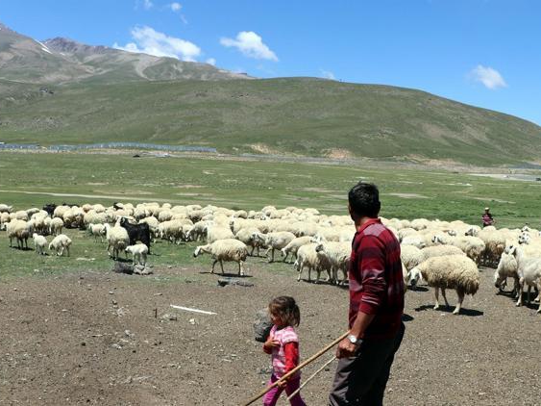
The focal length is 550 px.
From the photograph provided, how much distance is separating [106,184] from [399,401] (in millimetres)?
51183

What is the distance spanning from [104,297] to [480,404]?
873cm

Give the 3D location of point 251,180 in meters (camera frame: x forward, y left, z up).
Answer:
(69.49, 2.42, 2.84)

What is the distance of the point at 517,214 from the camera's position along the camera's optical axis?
137 feet

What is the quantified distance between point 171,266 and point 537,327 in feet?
37.3

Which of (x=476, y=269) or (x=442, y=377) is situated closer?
(x=442, y=377)

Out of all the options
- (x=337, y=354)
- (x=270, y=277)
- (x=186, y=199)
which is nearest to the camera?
(x=337, y=354)

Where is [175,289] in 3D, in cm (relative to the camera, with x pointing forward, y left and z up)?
(1527, 263, -238)

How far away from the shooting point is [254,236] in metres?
22.2

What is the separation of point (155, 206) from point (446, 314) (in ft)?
67.0

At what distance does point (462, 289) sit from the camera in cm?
1451

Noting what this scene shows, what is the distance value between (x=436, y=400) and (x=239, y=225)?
623 inches

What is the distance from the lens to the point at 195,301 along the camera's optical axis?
14096 millimetres

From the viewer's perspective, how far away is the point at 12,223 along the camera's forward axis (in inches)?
839

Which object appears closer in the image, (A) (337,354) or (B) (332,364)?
(A) (337,354)

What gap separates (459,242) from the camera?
2061 cm

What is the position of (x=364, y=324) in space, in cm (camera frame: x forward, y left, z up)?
(511, -87, -112)

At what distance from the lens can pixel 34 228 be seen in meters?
24.4

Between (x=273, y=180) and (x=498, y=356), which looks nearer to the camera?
(x=498, y=356)

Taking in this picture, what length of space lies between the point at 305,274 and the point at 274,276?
127 cm

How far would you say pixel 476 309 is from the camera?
49.1 feet

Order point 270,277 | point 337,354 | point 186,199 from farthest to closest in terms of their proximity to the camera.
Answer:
point 186,199, point 270,277, point 337,354

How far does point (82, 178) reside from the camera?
62.1 m
